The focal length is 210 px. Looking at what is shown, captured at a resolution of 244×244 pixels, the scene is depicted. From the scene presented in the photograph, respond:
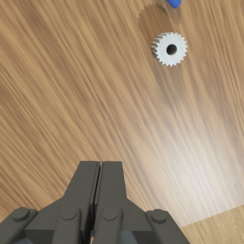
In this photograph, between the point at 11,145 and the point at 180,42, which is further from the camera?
the point at 11,145

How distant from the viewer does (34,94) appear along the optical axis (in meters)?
0.191

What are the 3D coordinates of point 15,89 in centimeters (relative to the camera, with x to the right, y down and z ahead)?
(-9.6, -3.0, 18.9)

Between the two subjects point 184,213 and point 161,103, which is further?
point 184,213

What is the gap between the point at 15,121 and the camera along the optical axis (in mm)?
201

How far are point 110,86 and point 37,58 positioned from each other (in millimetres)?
67

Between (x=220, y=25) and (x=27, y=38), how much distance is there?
161 millimetres

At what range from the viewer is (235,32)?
175 mm

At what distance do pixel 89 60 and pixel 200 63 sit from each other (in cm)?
9.8

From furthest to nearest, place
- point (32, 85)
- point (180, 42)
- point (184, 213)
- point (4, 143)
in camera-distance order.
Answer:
point (184, 213) → point (4, 143) → point (32, 85) → point (180, 42)

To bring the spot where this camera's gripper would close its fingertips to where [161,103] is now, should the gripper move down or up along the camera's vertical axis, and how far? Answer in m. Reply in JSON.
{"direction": "up", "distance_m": 0.044}

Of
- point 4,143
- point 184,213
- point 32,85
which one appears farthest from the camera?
point 184,213

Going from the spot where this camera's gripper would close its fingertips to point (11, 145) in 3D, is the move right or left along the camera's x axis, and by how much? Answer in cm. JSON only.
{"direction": "left", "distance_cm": 10.3}

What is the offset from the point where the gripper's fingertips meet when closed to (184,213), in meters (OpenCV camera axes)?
(0.087, 0.088, 0.158)

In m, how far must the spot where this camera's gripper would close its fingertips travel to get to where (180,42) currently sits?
0.116

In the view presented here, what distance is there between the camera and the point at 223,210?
0.842 ft

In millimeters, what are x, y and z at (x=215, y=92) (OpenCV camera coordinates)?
(88, -28, 196)

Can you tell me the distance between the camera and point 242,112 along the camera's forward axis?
0.205 meters

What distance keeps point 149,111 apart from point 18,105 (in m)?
0.125

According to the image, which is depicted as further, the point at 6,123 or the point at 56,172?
the point at 56,172

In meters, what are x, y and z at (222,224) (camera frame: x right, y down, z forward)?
(0.671, 0.685, 1.386)

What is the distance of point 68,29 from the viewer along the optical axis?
0.170 meters

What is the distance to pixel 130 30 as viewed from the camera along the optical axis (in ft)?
0.564

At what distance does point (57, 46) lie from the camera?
17.5 centimetres

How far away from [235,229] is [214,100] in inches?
61.96

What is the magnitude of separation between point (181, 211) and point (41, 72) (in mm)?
224

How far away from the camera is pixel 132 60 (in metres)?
0.182
